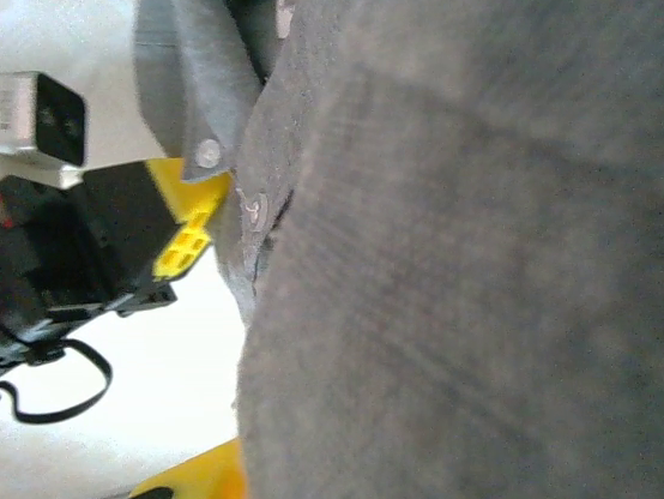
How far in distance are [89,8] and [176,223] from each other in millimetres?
233

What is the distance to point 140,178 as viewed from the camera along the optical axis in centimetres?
22.1

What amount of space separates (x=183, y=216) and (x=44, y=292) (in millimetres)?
68

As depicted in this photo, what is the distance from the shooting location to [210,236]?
9.59 inches

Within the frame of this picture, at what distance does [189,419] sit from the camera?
24.68 inches

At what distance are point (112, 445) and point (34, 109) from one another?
1.621 ft

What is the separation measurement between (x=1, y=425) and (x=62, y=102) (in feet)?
1.375

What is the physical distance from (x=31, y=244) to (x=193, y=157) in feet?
0.259

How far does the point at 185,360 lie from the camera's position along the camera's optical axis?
566 mm

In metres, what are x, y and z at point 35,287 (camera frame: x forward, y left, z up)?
(0.203, 0.128, -0.016)

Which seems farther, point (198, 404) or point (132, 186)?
point (198, 404)

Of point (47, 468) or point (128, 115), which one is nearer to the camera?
point (128, 115)

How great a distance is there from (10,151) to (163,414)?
0.454 m

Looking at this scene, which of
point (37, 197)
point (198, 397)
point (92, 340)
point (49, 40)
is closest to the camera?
point (37, 197)

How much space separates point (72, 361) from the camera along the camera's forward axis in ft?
1.625

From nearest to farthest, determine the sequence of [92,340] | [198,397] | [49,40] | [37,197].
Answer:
[37,197] < [49,40] < [92,340] < [198,397]

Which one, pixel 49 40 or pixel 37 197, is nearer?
pixel 37 197

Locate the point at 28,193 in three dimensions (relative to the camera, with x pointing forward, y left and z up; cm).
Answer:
(21.0, 13.5, 2.5)

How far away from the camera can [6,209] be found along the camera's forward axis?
0.204m

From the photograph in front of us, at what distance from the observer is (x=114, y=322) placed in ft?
1.623

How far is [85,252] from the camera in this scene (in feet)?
0.745

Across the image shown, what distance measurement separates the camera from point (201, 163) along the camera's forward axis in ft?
0.739

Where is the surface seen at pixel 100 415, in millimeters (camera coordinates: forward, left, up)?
(556, 275, -197)
